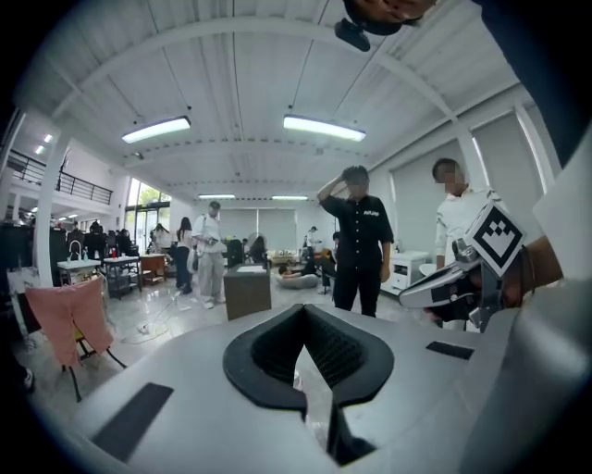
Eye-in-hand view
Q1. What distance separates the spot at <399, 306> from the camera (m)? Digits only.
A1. 1.72

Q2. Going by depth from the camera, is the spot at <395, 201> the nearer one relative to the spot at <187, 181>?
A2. yes

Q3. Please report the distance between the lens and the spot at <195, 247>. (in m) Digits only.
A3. 1.86

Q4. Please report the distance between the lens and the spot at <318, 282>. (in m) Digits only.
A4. 3.15

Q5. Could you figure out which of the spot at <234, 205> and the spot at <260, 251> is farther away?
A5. spot at <234, 205>

